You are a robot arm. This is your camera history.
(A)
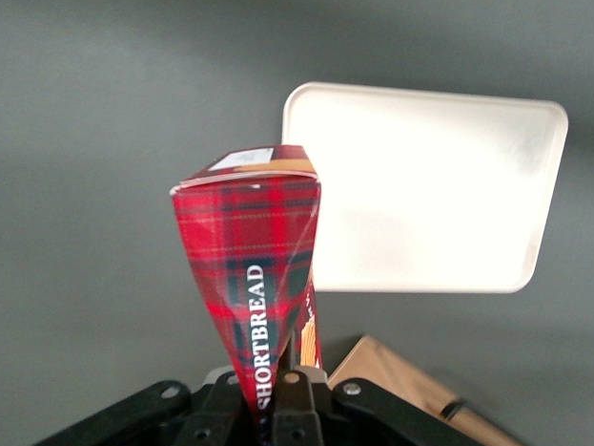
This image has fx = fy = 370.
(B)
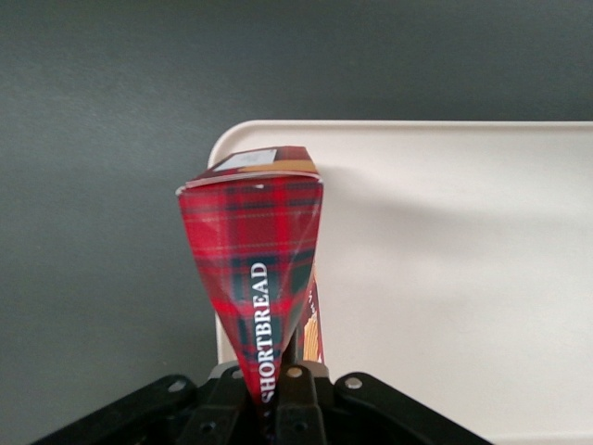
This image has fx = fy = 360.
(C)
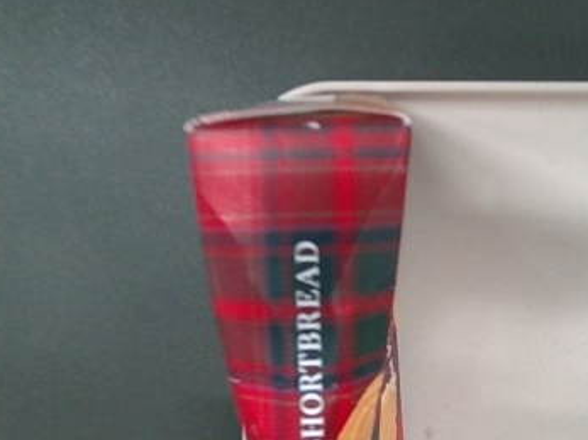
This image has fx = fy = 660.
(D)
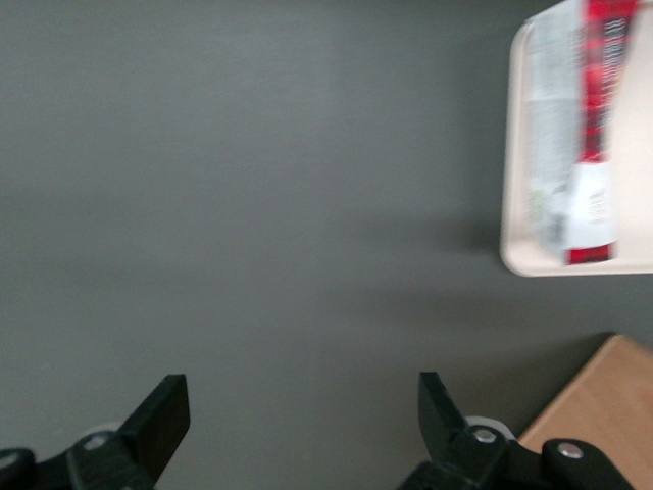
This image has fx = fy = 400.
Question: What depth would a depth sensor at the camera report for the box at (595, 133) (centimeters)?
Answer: ~29.6cm

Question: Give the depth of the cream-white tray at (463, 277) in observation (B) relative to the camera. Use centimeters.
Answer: ~27.4cm

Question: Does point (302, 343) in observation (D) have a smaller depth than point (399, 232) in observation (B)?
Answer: no

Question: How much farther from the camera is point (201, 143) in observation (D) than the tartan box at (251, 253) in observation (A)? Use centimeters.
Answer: 34.3cm

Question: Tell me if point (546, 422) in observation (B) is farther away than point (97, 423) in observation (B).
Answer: yes

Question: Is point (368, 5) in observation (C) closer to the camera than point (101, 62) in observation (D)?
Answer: yes

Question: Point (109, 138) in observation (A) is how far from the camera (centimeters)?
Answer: ~44.3cm

